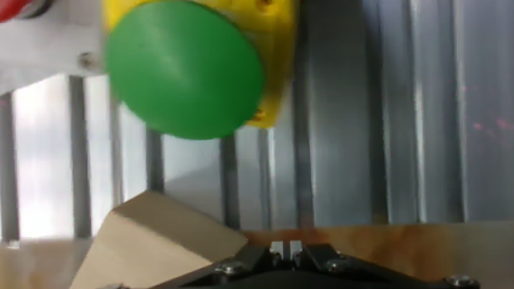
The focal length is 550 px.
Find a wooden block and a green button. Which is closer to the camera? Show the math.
Wooden block: at (158, 239), depth ≈ 23.7 cm
Green button: at (182, 57), depth ≈ 19.3 cm
Comparison: 19.3 < 23.7
Answer: green button
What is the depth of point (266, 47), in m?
0.21
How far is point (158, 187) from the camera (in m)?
0.30
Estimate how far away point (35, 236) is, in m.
0.30
